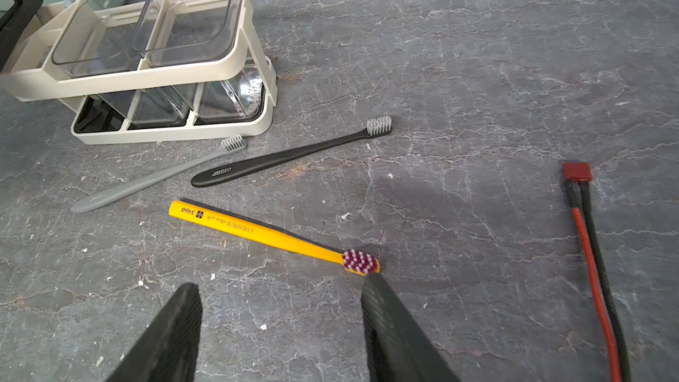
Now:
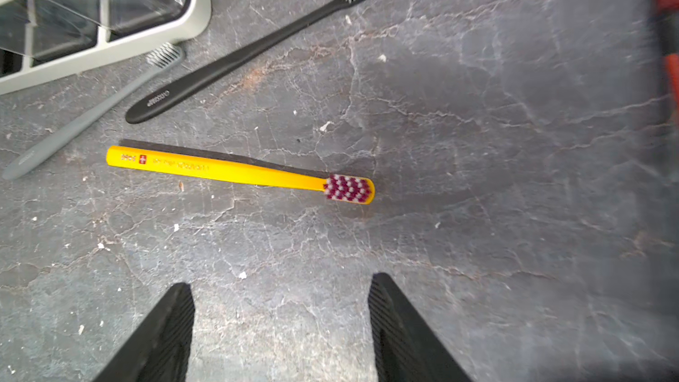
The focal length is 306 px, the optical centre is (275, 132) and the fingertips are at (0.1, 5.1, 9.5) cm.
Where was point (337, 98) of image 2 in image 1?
[356, 197]
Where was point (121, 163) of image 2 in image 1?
[180, 214]
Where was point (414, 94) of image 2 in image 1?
[411, 204]
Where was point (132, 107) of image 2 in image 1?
[198, 175]
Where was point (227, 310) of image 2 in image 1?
[244, 358]
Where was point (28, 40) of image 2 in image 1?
[131, 110]
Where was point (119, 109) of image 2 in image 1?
[185, 174]
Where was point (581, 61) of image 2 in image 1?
[522, 203]
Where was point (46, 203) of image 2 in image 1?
[100, 238]
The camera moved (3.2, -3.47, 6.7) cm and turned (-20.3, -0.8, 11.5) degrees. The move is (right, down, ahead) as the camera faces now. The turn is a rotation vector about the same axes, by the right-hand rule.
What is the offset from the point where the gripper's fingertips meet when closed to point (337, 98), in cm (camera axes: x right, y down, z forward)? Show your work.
Match in image 1: (356, 197)
Lens distortion: small, but non-square pixels can throw off triangulation
Estimated depth ≈ 17.7 cm
Right of the camera ≈ 3.6 cm
Down from the camera ≈ -1.8 cm
From the fingertips = (right, down, depth) - fingertips = (3.6, -1.8, 17.7) - (0.1, 5.1, 9.5) = (3.5, -6.9, 8.2) cm
If I closed now, would that point be between the fingertips? no
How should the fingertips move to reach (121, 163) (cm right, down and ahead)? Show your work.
Match in image 1: (180, 214)
Lens distortion: small
Corrected for the turn = (180, 214) rotated by (20.3, 0.8, -11.5) degrees = (195, 120)
Parallax in x = 195 - 121 = 74 px
Pixels from centre = 195 - 275 = -80 px
Depth = (focal length * move right - pixels from centre * move ahead) / parallax = (306 * 3.2 - (-80) * 6.7) / 74 = (979.2 - (-536)) / 74 = 1515.2 / 74 = 20.5 cm
Right of the camera ≈ -10.3 cm
Down from the camera ≈ 1.9 cm
From the fingertips = (right, down, depth) - fingertips = (-10.3, 1.9, 20.5) - (0.1, 5.1, 9.5) = (-10.4, -3.2, 11.0) cm
If I closed now, would that point be between the fingertips? no
